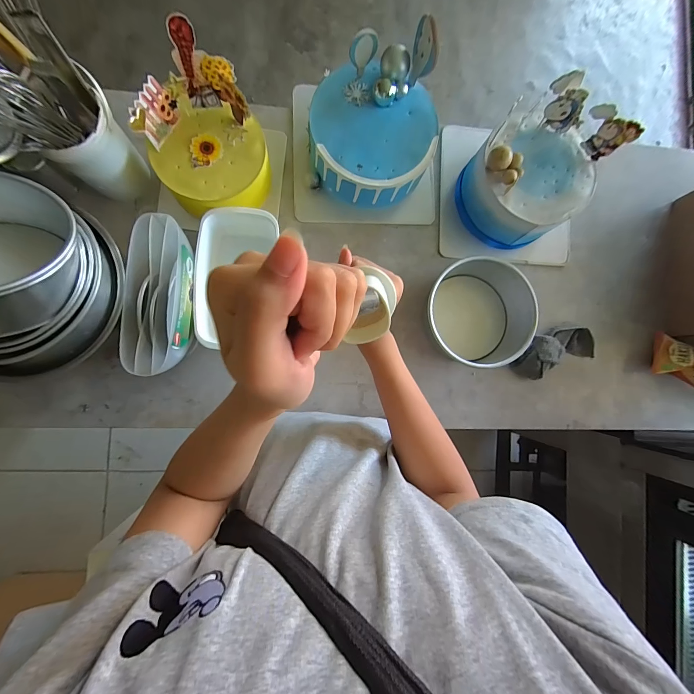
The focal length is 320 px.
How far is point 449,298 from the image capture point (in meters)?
0.606

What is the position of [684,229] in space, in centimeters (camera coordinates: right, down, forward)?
(65.3, -22.6, 61.3)

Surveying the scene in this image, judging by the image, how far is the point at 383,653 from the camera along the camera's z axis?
0.156 m

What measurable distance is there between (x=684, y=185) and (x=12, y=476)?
202.3 centimetres

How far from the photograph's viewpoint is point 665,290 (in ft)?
2.107

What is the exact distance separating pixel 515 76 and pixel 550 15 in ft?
1.157

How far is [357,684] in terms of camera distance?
14.7 cm

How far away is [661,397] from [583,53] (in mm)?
1711

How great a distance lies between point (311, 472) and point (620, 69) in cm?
218.3

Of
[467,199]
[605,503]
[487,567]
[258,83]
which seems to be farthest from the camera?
[258,83]

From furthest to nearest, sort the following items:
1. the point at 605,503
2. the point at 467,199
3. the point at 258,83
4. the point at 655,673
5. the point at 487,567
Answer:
the point at 258,83 > the point at 605,503 > the point at 467,199 > the point at 487,567 > the point at 655,673

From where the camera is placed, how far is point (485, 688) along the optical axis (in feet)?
0.482

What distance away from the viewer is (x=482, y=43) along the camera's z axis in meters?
1.451

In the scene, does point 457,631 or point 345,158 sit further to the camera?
point 345,158

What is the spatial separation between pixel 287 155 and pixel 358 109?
15.2cm

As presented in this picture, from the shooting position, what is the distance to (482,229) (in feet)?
1.945

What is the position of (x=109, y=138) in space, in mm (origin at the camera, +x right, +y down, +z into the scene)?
(-340, -298, 453)

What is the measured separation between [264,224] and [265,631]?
0.550m

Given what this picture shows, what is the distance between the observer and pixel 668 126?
1.431 meters

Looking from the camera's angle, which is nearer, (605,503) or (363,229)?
(363,229)

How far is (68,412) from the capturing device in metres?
0.524

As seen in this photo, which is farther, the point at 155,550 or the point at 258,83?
the point at 258,83

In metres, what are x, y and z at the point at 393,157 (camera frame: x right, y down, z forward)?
(0.078, -0.316, 0.529)
